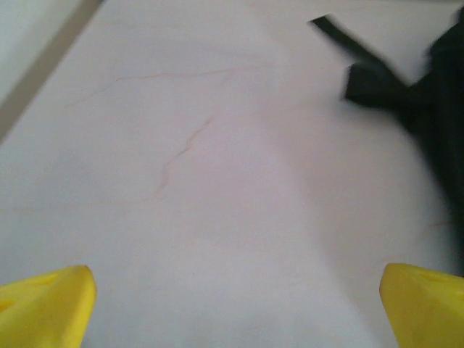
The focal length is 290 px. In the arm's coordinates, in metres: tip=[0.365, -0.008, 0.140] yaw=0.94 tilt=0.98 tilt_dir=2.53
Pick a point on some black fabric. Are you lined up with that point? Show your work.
Black fabric: pixel (428, 106)
Spot straight below the gripper: (242, 312)
Offset right in the image ≈ 0.166 m
Offset up in the image ≈ 0.159 m
Image right, in the arm's axes = (cos(yaw), sin(yaw)) = (cos(0.94), sin(0.94)) = (0.590, 0.808)
Image up, in the arm's axes = (-sin(yaw), cos(yaw)) = (-0.808, 0.590)
Move = offset right · image right + offset up · image up = 0.166 · (0.590, 0.808) + 0.159 · (-0.808, 0.590) = (-0.031, 0.228) m
Goal = tip + move = (0.365, -0.008) + (-0.031, 0.228) = (0.334, 0.220) m
Distance to move = √((-0.031)² + 0.228²) = 0.230 m
Lined up (within 0.02 m)? 0.230 ≥ 0.02, so no
